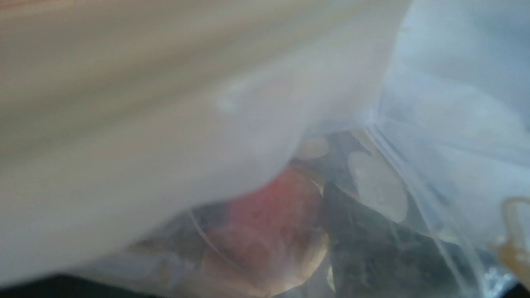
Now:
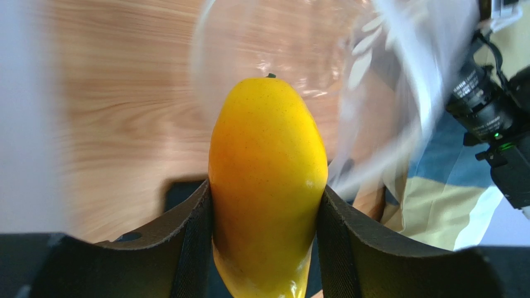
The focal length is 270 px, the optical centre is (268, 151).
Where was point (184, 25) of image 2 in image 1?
out of view
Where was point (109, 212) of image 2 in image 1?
out of view
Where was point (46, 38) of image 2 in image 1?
out of view
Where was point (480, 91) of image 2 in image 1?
out of view
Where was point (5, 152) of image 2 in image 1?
out of view
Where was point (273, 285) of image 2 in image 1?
out of view
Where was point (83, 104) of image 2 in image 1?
out of view
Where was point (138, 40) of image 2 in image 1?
out of view
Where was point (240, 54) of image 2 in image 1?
out of view
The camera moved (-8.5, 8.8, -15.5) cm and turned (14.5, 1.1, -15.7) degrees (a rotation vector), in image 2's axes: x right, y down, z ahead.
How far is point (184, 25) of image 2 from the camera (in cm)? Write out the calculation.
In image 1: out of view, so can't triangulate
Depth by eye: about 19.6 cm
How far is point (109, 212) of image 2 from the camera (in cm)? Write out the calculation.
In image 1: out of view, so can't triangulate
Depth by eye: about 19.4 cm
